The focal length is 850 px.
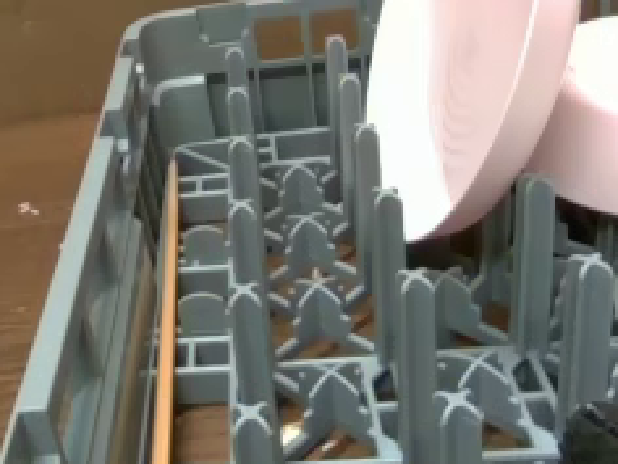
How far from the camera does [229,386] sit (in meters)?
0.35

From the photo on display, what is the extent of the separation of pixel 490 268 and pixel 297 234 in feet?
0.29

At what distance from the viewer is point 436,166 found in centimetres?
38.7

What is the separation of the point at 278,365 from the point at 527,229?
0.11 m

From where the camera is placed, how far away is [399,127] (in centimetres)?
41.9

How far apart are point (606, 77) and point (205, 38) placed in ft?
0.73

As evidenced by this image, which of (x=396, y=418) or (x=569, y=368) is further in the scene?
(x=396, y=418)

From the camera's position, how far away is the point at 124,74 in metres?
0.41

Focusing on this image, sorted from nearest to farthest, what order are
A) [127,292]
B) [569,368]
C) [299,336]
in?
[569,368] → [127,292] → [299,336]

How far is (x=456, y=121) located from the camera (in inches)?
14.91

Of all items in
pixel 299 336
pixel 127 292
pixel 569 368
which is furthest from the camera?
pixel 299 336

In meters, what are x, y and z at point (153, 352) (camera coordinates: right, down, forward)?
(-0.067, 0.051, 0.365)

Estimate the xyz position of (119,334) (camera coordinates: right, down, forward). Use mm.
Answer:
(-69, 37, 307)

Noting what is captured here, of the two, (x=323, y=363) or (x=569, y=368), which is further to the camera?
(x=323, y=363)

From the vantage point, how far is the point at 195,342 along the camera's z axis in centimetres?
36.5

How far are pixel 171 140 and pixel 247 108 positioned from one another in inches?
1.98

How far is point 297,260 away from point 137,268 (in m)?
0.09

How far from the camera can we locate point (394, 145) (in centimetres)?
41.6

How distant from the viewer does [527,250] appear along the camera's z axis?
1.077ft

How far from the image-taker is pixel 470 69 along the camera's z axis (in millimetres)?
376

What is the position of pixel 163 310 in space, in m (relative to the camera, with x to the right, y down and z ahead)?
(-0.065, 0.034, 0.376)

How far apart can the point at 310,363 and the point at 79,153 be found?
0.29 m
